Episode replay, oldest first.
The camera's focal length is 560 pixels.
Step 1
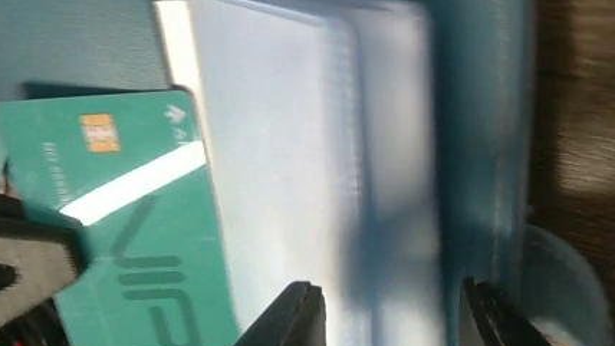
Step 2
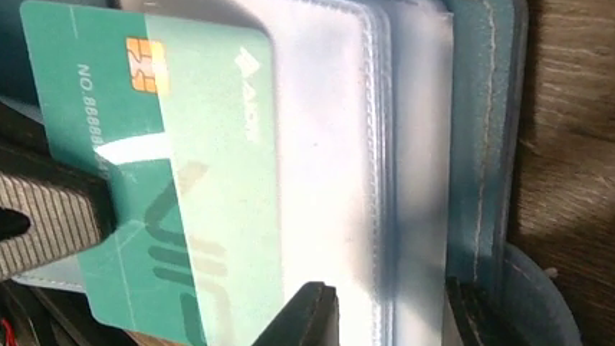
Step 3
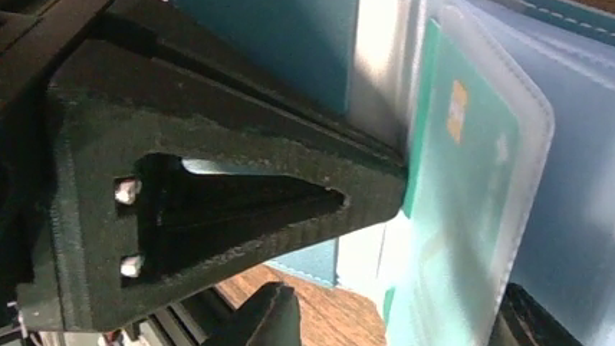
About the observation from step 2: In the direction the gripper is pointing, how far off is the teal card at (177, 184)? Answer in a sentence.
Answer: The fingertips would draw even with the teal card at (177, 184) after a forward move of 1.1 inches.
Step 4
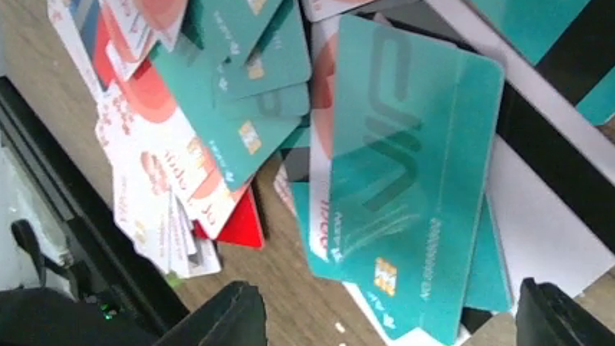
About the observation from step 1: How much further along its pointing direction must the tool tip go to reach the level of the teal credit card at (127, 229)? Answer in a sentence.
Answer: Projected onto the approach axis, the distance from the fingertips to the teal credit card at (127, 229) comes to 2.2 inches.
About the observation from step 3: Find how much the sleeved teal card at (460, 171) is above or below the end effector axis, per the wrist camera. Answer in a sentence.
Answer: The gripper's vertical error to the sleeved teal card at (460, 171), expressed in its own frame, is 0.7 inches up.
